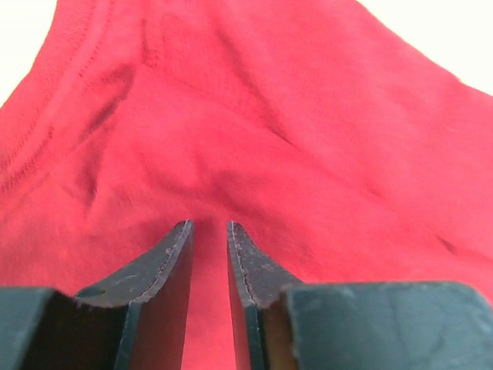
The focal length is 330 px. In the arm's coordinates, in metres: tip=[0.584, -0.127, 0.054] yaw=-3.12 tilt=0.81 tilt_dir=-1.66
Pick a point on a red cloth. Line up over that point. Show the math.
Red cloth: pixel (288, 109)
Going straight down, the gripper lands at: (207, 222)
Offset right in the image: about 0.041 m
Offset up in the image: about 0.054 m
Image right, in the arm's axes = (cos(yaw), sin(yaw)) = (cos(-3.12), sin(-3.12)) = (-1.000, -0.022)
Image up, in the arm's axes = (-sin(yaw), cos(yaw)) = (0.022, -1.000)
Move = offset right * image right + offset up * image up = 0.041 * (-1.000, -0.022) + 0.054 * (0.022, -1.000) = (-0.040, -0.055) m
Target = tip + move = (0.584, -0.127) + (-0.040, -0.055) = (0.544, -0.182) m
Distance to move = sqrt((-0.040)^2 + (-0.055)^2) = 0.068 m
Lined up already (within 0.02 m)? 0.068 >= 0.02, so no
